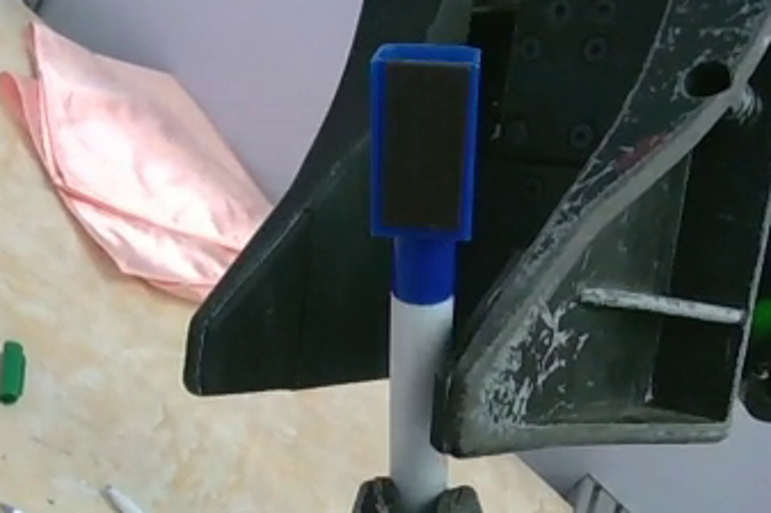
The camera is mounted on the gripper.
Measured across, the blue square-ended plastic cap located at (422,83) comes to 1.3 cm.
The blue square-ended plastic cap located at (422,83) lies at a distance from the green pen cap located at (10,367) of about 47.7 cm.
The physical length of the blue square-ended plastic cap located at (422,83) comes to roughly 2.4 cm.
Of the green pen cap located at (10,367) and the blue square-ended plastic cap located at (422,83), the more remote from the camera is the green pen cap.
